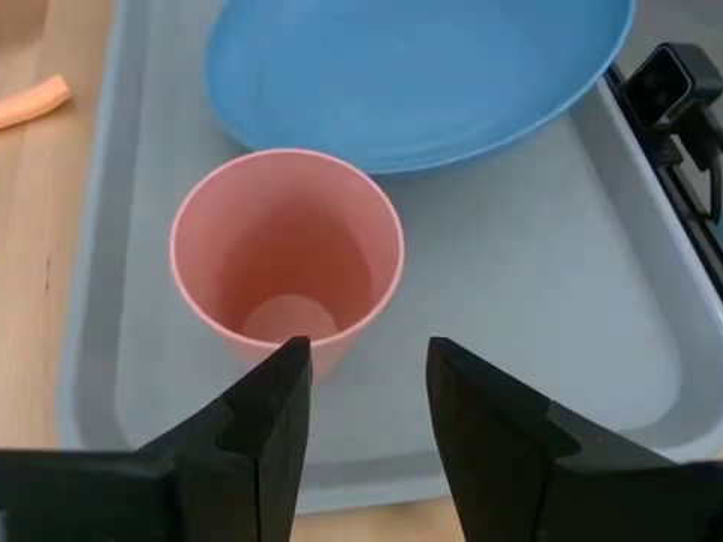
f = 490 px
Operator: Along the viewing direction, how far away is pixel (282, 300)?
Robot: 27.3 cm.
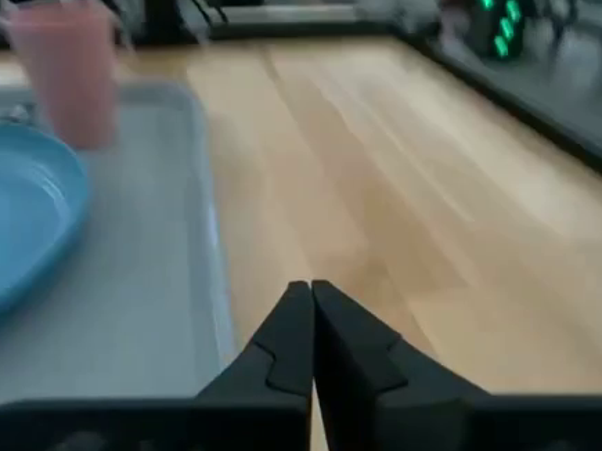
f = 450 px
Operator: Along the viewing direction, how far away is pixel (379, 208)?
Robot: 35.4 cm.
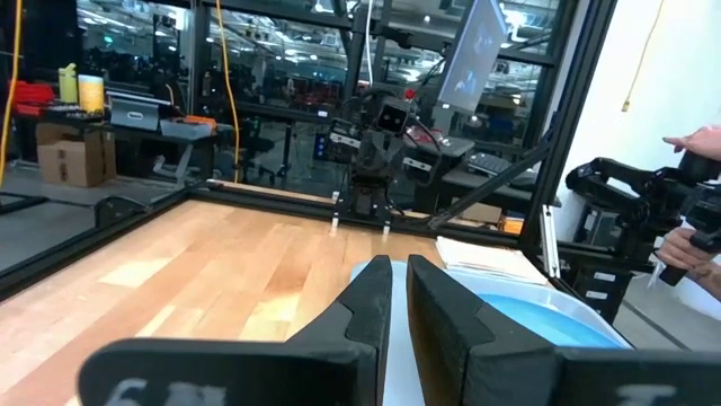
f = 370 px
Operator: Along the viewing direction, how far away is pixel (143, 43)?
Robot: 337.2 cm.
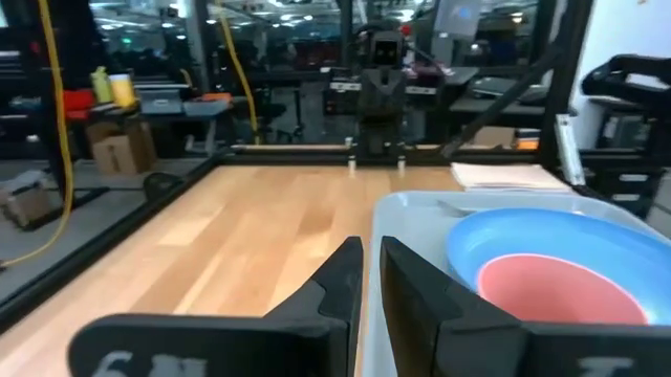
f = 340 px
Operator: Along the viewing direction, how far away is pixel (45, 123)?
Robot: 227.0 cm.
